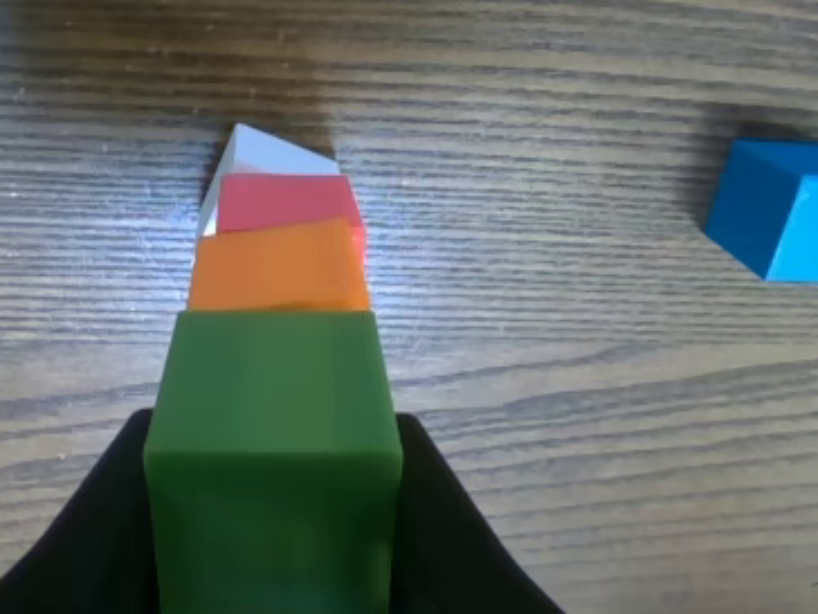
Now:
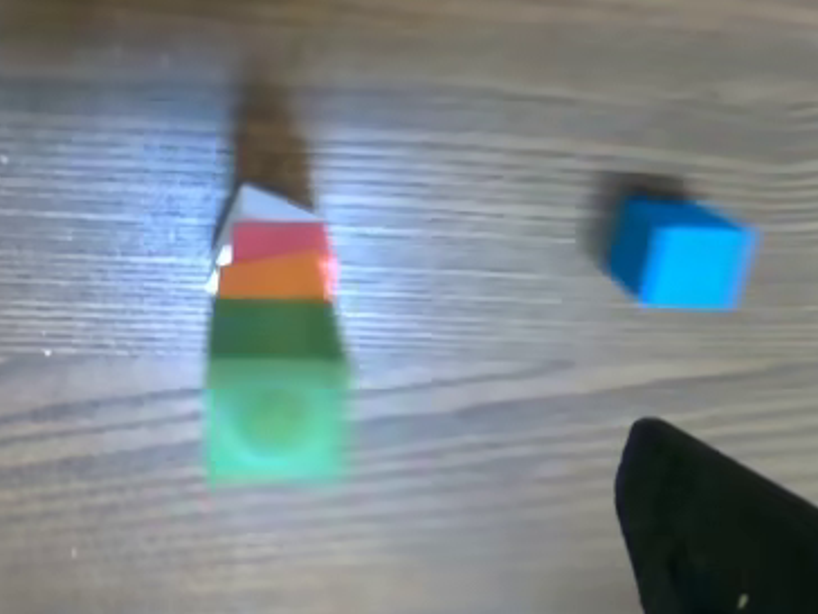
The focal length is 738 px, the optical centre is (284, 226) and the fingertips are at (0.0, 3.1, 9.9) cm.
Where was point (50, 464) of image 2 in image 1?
[7, 468]
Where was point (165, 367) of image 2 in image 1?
[142, 355]
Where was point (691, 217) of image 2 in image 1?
out of view
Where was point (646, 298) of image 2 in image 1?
[753, 267]
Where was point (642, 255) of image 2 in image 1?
[755, 215]
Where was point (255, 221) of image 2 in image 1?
[252, 175]
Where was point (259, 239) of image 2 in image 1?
[258, 201]
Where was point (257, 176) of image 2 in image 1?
[255, 112]
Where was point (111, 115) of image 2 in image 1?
[56, 32]
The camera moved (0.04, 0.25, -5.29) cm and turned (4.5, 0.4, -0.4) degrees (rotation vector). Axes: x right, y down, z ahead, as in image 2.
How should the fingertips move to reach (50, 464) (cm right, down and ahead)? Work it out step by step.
Same point in image 1: (7, 468)
Lens distortion: small
Without the rotation = (7, 468) rotated by (-4.5, -0.4, 0.4) degrees = (-9, 533)
Parallax in y = 533 − 464 = 69 px
Pixels from centre = 533 − 226 = 307 px
Depth = (focal length × move down − pixels from centre × move ahead) ÷ parallax = (738 × 0.25 − 307 × (-5.29)) ÷ 69 = (184.5 − (-1624.03)) ÷ 69 = 1808.53 ÷ 69 = 26.2 cm
Right of the camera = (x − centre x) × depth ÷ focal length = (50 − 284) × 26.2 ÷ 738 = -8.3 cm
Down from the camera = (y − centre y) × depth ÷ focal length = (464 − 226) × 26.2 ÷ 738 = 8.4 cm
Offset = (right, down, depth) − fingertips = (-8.3, 8.4, 26.2) − (0.0, 3.1, 9.9) = (-8.3, 5.3, 16.3) cm
Is that point where the fingertips would close? no
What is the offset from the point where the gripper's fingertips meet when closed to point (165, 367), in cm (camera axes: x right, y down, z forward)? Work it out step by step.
Same point in image 1: (142, 355)
Lens distortion: small
Without the rotation = (142, 355) rotated by (-4.5, -0.4, 0.4) degrees = (133, 415)
Parallax in y = 415 − 367 = 48 px
Pixels from centre = 415 − 226 = 189 px
Depth = (focal length × move down − pixels from centre × move ahead) ÷ parallax = (738 × 0.25 − 189 × (-5.29)) ÷ 48 = (184.5 − (-999.81)) ÷ 48 = 1184.31 ÷ 48 = 24.7 cm
Right of the camera = (x − centre x) × depth ÷ focal length = (165 − 284) × 24.7 ÷ 738 = -4.0 cm
Down from the camera = (y − centre y) × depth ÷ focal length = (367 − 226) × 24.7 ÷ 738 = 4.7 cm
Offset = (right, down, depth) − fingertips = (-4.0, 4.7, 24.7) − (0.0, 3.1, 9.9) = (-4.0, 1.6, 14.8) cm
Is that point where the fingertips would close? no
